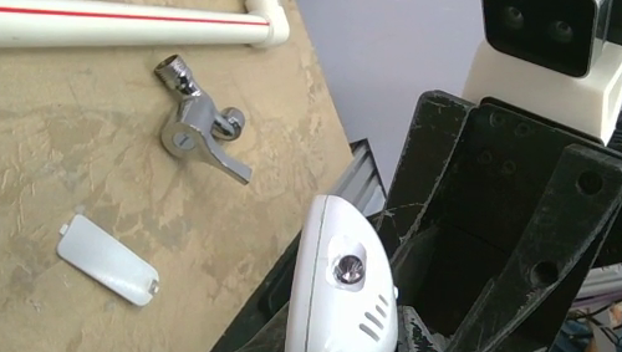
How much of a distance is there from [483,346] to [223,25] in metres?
0.353

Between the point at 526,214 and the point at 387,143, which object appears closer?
the point at 526,214

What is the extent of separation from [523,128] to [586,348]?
0.764m

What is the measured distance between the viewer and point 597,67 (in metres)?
0.180

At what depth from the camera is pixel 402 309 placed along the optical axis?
134 mm

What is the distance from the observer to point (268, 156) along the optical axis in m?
0.512

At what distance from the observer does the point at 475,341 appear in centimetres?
16.3

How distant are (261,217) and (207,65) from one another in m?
0.132

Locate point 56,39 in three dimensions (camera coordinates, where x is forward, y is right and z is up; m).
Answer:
(0.303, -0.130, 0.070)

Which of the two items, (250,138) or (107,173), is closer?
(107,173)

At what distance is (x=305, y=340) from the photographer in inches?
3.61

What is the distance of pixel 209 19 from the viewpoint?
42.9 centimetres

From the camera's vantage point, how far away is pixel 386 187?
798 millimetres

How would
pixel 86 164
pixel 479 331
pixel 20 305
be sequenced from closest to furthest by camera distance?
1. pixel 479 331
2. pixel 20 305
3. pixel 86 164

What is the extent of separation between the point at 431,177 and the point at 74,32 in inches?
8.59

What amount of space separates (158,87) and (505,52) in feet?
0.874

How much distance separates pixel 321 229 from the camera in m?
0.104

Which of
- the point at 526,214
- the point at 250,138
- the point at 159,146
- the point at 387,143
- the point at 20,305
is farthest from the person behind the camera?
the point at 387,143

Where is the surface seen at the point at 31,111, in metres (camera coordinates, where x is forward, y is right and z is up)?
(0.298, -0.142, 0.032)

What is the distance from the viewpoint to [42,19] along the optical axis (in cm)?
29.0

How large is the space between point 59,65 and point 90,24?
0.029 m

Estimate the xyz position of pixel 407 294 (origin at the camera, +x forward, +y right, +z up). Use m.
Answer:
(0.211, 0.039, -0.048)
